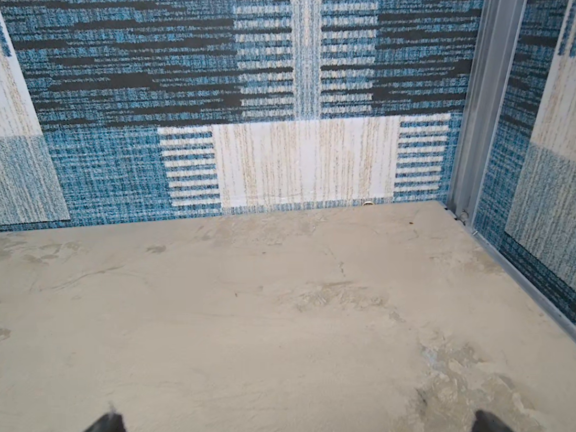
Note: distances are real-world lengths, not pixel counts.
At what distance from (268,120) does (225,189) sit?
11.0 cm

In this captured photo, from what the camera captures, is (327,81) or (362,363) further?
(327,81)

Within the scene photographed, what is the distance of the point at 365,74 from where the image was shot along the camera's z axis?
1.519 ft

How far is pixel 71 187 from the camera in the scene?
1.619 ft

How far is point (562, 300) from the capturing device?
36.7 cm

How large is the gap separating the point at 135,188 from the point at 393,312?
0.379 metres

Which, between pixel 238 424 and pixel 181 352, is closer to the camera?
pixel 238 424

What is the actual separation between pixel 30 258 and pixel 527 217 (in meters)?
0.581

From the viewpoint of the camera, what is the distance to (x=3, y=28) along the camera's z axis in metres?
0.417

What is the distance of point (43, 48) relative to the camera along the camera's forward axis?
1.406 feet

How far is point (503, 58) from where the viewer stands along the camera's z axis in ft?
1.417

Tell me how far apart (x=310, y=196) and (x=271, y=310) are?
0.236 meters

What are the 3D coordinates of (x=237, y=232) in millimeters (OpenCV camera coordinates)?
(-63, 20, 445)

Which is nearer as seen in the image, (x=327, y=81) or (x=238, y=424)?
(x=238, y=424)

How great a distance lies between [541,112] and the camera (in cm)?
38.8

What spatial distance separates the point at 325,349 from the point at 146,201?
1.137 feet

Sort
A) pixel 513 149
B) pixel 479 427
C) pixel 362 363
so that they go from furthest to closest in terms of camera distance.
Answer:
pixel 513 149, pixel 362 363, pixel 479 427

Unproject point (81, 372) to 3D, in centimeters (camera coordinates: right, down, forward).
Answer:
(-15.8, 11.3, 27.1)

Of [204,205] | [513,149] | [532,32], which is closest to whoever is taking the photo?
[532,32]

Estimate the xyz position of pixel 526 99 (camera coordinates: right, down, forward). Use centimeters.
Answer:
(27.6, -12.5, 40.8)

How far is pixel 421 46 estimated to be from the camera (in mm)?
453

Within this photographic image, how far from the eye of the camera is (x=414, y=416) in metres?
0.229

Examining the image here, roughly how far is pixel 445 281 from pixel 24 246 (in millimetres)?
481
